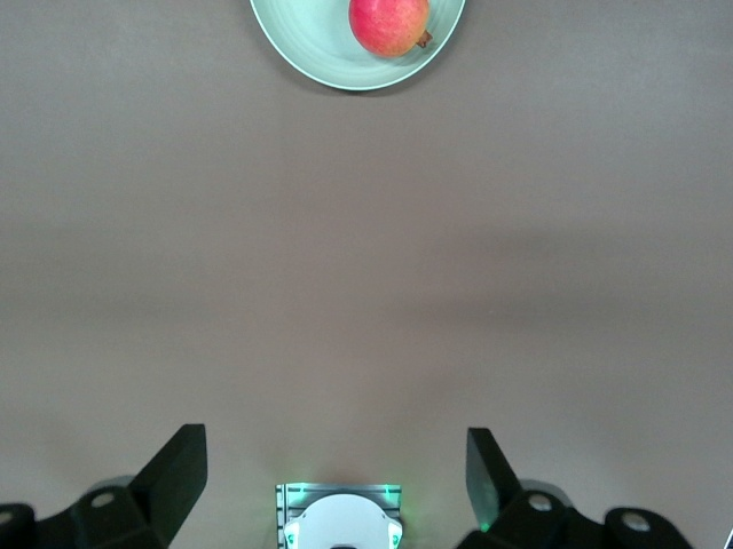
the green plate distance from lens (m): 0.474
lens-to-spot at pixel column 483, row 452 distance (m): 0.128
